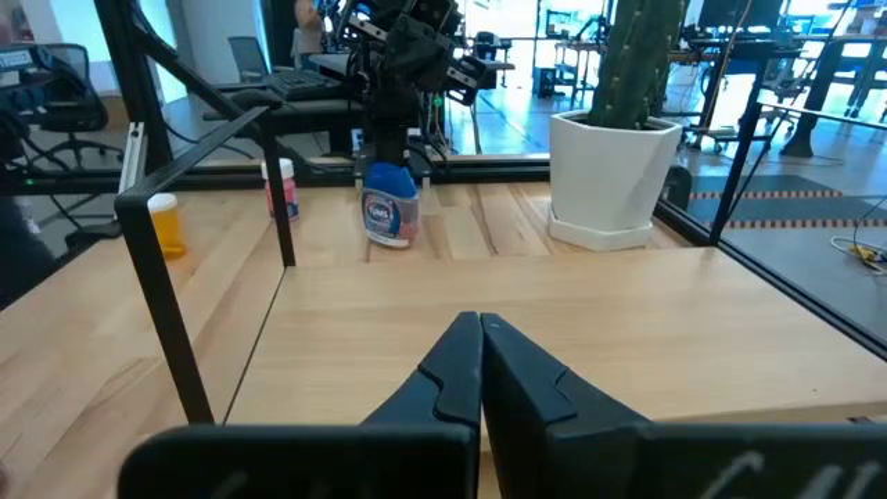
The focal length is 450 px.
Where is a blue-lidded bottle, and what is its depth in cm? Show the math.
Pixel: (390, 186)
Edges: (390, 164), (390, 246)
Size in pixels = 246 - 164 = 82 px
True size ≈ 9.3 cm
Depth = focal length · true size / size in pixels = 450 · 9.3 / 82 = 51.0 cm
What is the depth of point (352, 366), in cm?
28.0
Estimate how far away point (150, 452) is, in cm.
3.6
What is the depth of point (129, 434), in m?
0.290
